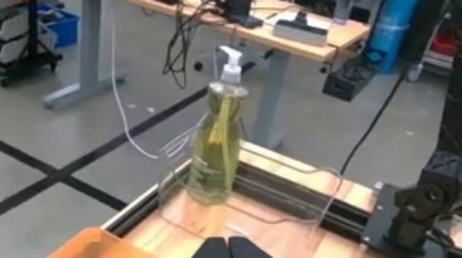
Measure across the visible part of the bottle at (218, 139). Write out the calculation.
True span ≈ 23.8 cm
Edge pixels: (207, 202), (235, 50)
Apparent span = √((235 − 207)² + (202 − 50)²) = 155 px
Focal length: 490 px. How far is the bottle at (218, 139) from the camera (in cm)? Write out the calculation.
Depth = focal length × true span ÷ apparent span = 490 × 23.8 ÷ 155 = 75.2 cm
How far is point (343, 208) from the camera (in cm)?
82.9
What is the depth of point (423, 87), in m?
4.096
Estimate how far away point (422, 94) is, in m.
3.919
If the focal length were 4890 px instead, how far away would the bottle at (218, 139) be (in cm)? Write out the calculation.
Depth = focal length × true span ÷ apparent span = 4890 × 23.8 ÷ 155 = 750.9 cm
